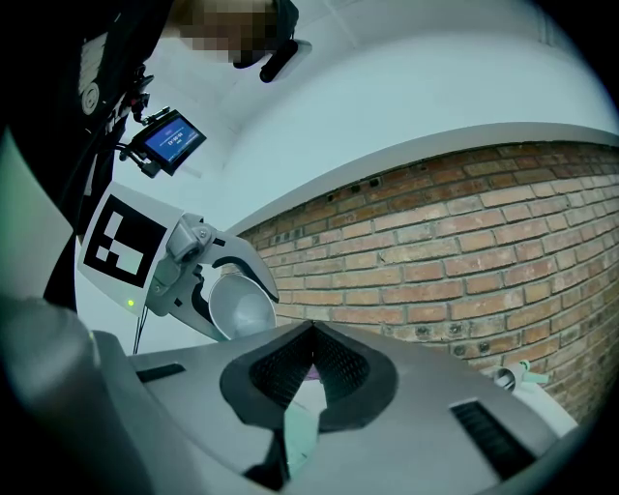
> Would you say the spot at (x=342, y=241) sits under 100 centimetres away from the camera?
yes
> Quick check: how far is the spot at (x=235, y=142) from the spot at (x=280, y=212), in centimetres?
~169.7 centimetres
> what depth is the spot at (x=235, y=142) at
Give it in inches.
~60.2 inches
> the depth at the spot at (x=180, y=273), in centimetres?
~11.5 centimetres
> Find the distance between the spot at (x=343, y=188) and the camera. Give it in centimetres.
~59.0 centimetres
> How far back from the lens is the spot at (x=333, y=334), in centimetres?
~8.5 centimetres
